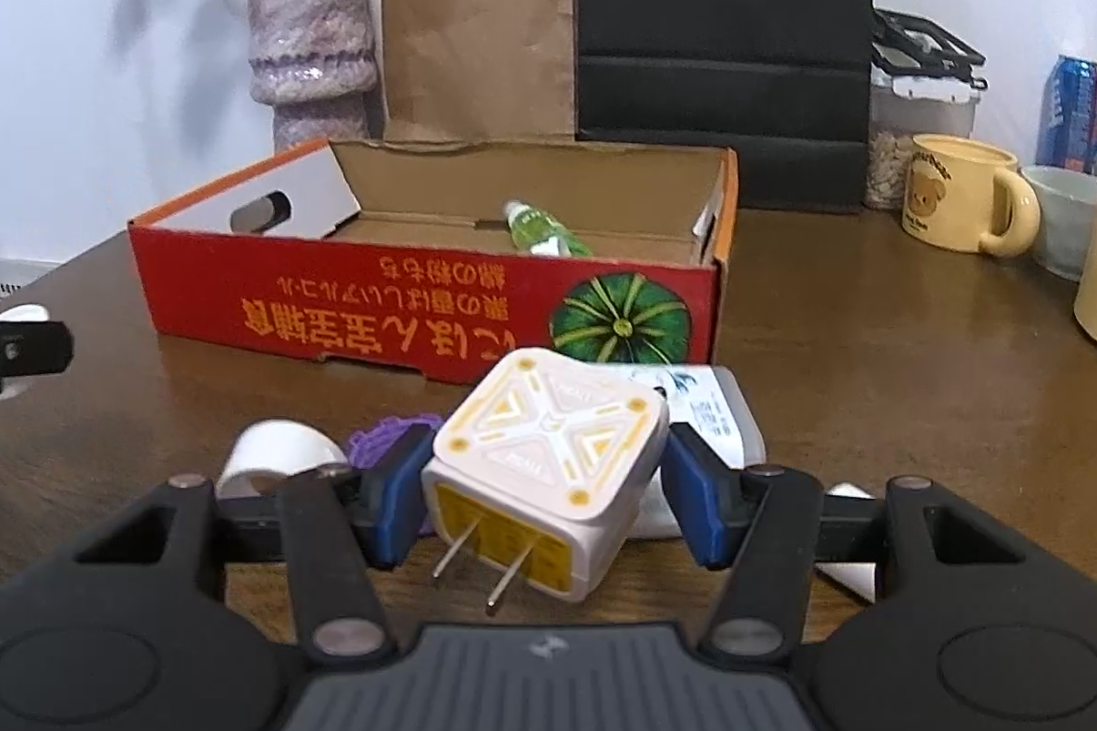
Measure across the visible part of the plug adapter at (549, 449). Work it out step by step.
True size: about 4.6 cm
Endpoints: (491, 565), (592, 364)
Apparent size = sqrt((592 - 491)^2 + (565 - 364)^2) = 225 px
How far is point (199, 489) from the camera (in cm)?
8.0
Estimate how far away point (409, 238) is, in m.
0.515
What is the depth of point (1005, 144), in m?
0.611
